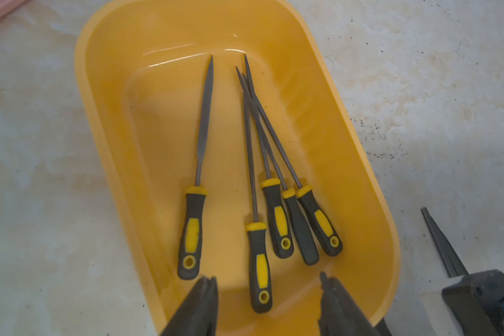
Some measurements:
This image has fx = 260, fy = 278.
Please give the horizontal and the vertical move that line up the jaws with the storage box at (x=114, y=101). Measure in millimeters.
108 millimeters left; 20 millimeters up

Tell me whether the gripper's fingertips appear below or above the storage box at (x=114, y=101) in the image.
below

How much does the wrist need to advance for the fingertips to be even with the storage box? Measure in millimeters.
122 millimeters

